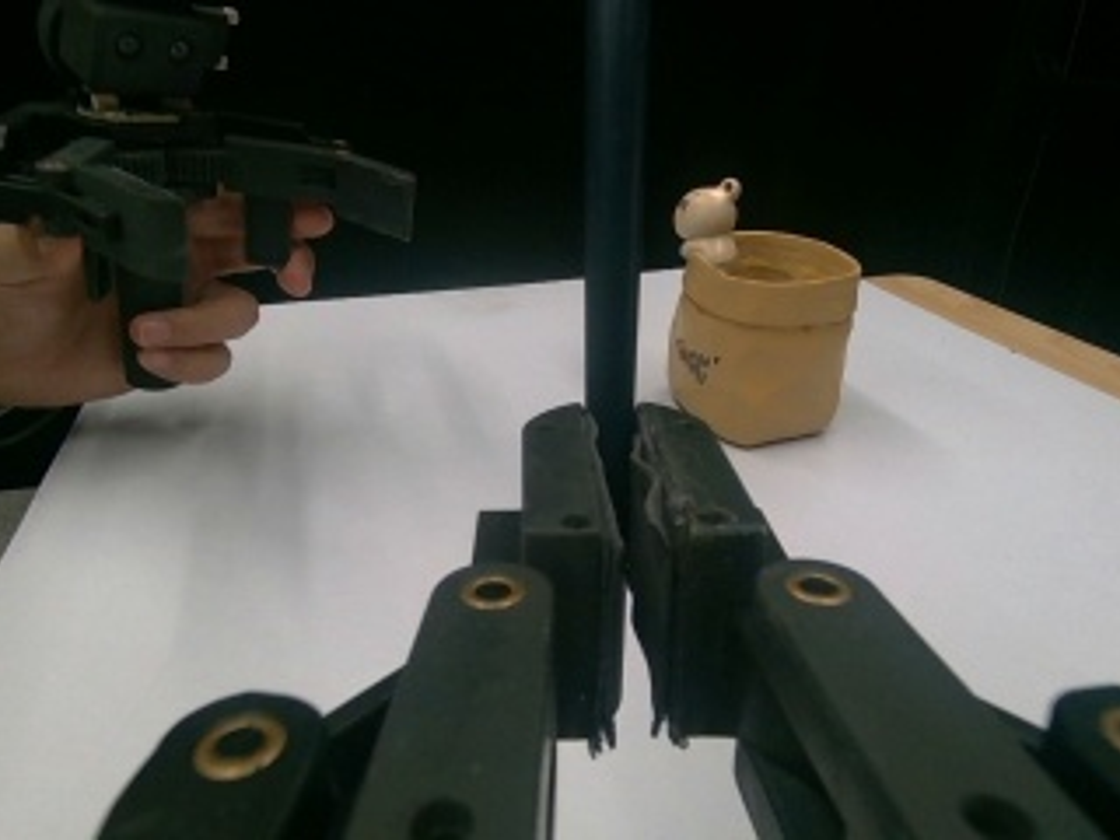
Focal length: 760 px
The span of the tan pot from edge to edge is 3 inches.
